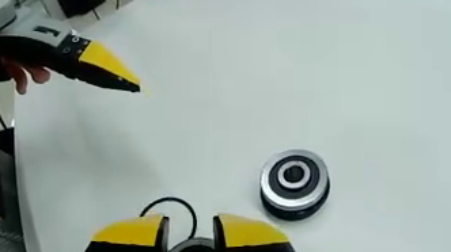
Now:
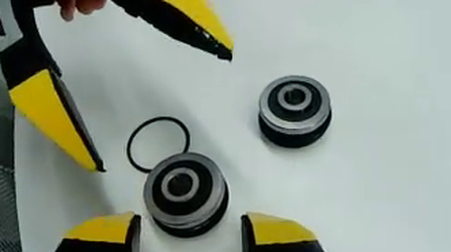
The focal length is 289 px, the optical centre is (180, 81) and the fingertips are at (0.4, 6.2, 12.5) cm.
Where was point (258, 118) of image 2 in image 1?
[260, 195]
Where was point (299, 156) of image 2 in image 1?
[302, 226]
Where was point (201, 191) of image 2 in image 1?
out of view
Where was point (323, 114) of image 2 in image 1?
[322, 186]
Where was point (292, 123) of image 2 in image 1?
[294, 201]
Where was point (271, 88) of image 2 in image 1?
[270, 165]
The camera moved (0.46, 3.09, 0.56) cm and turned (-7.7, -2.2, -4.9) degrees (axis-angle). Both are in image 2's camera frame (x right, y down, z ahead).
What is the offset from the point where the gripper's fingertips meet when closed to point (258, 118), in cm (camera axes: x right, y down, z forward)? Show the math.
Match in image 1: (260, 195)
Lens distortion: too large to triangulate
Depth by eye: about 16.7 cm
Right of the camera: about 4.7 cm
Down from the camera: about 2.2 cm
From the fingertips = (right, down, depth) - fingertips = (4.7, 2.2, 16.7) - (0.4, 6.2, 12.5) = (4.3, -4.0, 4.2) cm
Would closing now pinch that exact spot? no
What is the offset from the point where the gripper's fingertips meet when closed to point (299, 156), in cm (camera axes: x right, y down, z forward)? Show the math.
Match in image 1: (302, 226)
Lens distortion: too large to triangulate
Depth by eye: about 14.8 cm
Right of the camera: about 6.7 cm
Down from the camera: about 4.2 cm
From the fingertips = (right, down, depth) - fingertips = (6.7, 4.2, 14.8) - (0.4, 6.2, 12.5) = (6.3, -2.0, 2.3) cm
Would closing now pinch that exact spot? no
